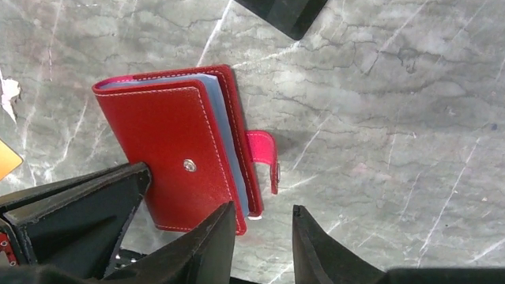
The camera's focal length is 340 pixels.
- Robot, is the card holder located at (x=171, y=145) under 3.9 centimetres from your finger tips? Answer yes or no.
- No.
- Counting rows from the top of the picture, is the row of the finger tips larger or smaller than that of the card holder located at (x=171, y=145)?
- Larger.
